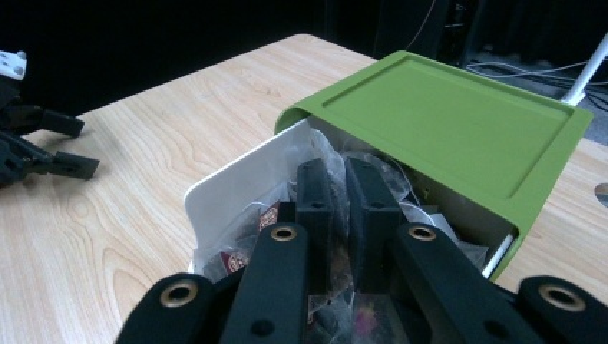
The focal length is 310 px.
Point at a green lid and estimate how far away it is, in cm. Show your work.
Location: (483, 135)
Edges: (358, 72), (546, 197)
Apparent size = √((546 - 358)² + (197 - 72)²) = 226 px
Actual size ≈ 14.1 cm
Depth = focal length × actual size / apparent size = 310 × 14.1 / 226 = 19.3 cm
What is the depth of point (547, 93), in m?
1.546
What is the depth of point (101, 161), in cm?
36.0
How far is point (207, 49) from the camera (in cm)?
109.4
